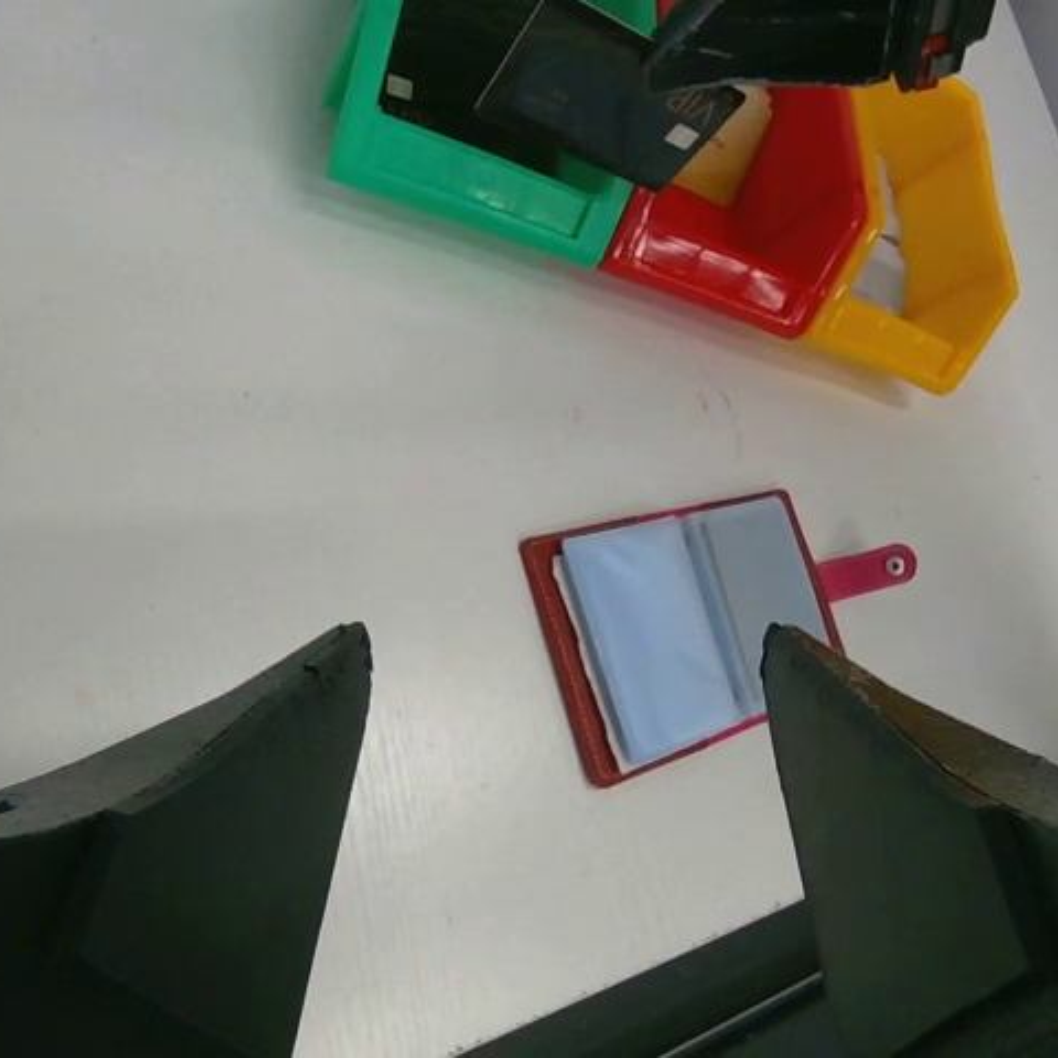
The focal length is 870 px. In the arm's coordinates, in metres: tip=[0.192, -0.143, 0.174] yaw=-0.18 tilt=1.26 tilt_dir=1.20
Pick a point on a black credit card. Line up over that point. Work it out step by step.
Black credit card: pixel (571, 78)
Where the gripper would land: (314, 733)
Offset right in the picture ~ 0.045 m
Offset up in the picture ~ 0.217 m
Picture right, in the arm's axes = (cos(yaw), sin(yaw)) = (cos(-0.18), sin(-0.18)) = (0.984, -0.179)
Picture up, in the arm's axes = (-sin(yaw), cos(yaw)) = (0.179, 0.984)
Move = offset right * picture right + offset up * picture up = 0.045 * (0.984, -0.179) + 0.217 * (0.179, 0.984) = (0.083, 0.205) m
Goal = tip + move = (0.192, -0.143) + (0.083, 0.205) = (0.275, 0.062) m
Distance to move = sqrt(0.083**2 + 0.205**2) = 0.221 m
Lined up before the move (within 0.02 m)? 0.221 >= 0.02, so no
